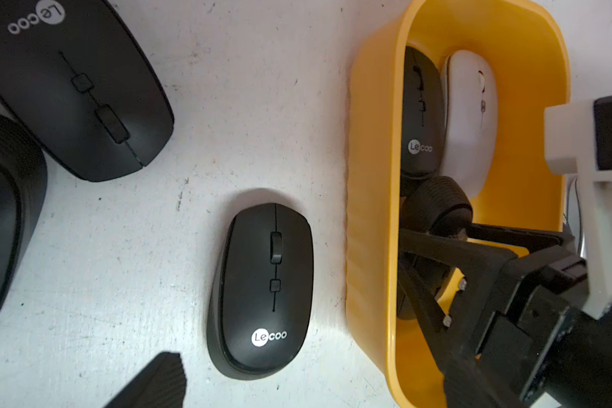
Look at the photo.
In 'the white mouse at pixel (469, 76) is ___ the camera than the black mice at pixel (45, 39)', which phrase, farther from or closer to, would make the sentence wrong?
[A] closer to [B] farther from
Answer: [A]
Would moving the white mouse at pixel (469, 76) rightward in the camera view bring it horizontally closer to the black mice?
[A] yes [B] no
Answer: [B]
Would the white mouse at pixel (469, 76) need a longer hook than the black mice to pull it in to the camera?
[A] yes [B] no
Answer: [A]
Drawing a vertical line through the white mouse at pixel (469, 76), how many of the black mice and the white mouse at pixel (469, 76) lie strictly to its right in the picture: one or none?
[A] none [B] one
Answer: [A]
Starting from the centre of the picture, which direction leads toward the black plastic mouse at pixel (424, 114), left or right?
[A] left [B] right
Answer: [B]
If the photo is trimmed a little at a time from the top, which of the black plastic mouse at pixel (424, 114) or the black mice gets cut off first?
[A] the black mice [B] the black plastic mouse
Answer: [A]
